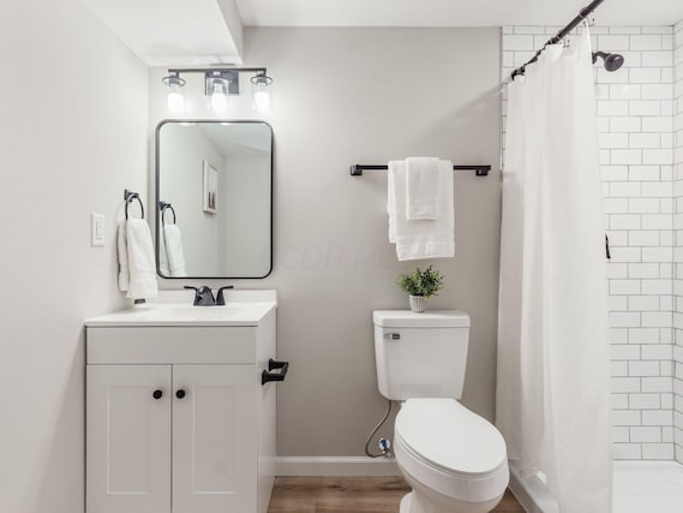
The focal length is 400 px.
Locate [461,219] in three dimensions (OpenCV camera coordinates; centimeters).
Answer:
(59, -18, 201)

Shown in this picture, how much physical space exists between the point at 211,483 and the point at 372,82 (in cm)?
185

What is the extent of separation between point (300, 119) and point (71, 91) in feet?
3.14

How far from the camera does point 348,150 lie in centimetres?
198

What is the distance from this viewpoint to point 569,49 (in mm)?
1523

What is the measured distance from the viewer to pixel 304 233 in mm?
1982

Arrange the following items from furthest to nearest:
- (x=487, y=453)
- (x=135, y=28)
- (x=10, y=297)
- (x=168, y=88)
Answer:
(x=168, y=88), (x=135, y=28), (x=487, y=453), (x=10, y=297)

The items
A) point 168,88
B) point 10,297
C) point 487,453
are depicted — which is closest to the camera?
point 10,297

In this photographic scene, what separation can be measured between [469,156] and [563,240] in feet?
2.26

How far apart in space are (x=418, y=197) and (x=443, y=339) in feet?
2.09

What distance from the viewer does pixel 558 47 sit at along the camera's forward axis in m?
1.58

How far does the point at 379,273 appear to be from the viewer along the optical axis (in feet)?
6.55

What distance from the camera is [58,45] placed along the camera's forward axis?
1.26 metres

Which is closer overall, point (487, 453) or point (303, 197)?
point (487, 453)

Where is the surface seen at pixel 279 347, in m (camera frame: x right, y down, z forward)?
(-0.31, 0.45, 1.99)

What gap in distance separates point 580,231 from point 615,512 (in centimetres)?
117

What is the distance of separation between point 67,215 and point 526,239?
1742mm

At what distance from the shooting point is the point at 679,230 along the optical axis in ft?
6.39

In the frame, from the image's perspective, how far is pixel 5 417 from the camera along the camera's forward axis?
3.42 ft

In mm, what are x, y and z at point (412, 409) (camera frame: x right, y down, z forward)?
(273, 590, 1572)

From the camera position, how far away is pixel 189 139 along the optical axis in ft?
6.41

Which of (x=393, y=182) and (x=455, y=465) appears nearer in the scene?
(x=455, y=465)

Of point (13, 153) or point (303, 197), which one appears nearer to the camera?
point (13, 153)
